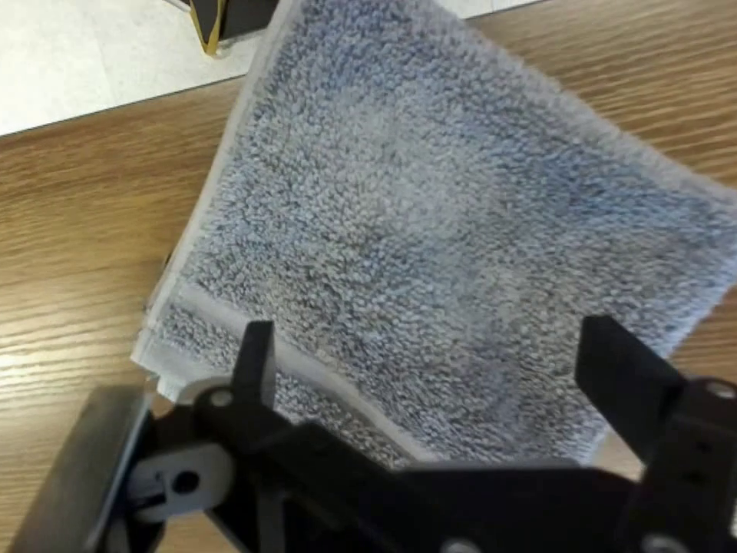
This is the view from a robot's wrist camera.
### Which sits in front relative to the camera, the spot at pixel column 363, row 273 or the spot at pixel column 206, row 450? Reply in plain English.
The spot at pixel column 206, row 450, by the look of it.

### What's the depth of the spot at pixel column 722, row 216 in this frame? Measure in centimeters. Round it. Tell me briefly.
Maybe 19 cm.

### Tell me the distance between the camera and the spot at pixel column 718, row 213. Measure in centimeters. Round it. Tell me briefly.
About 19 cm from the camera.

### From the camera, how far is the spot at pixel column 94, row 112? Measure in centimeters. Round it. Answer in a sentence.
It's 21 cm away.

### How far does the spot at pixel column 722, row 216 sit from the spot at pixel column 539, row 140? Measure in centimeters. Round it. Tell me briefly.
About 6 cm.

### Quick one: depth of the spot at pixel column 497, row 346? Measure in centimeters. Round it. Tell me briefly.
Close to 21 cm.

### Looking at this photo, what's the depth of the spot at pixel column 539, row 140? Measure in centimeters. Round it. Tell me briefly.
About 19 cm from the camera.

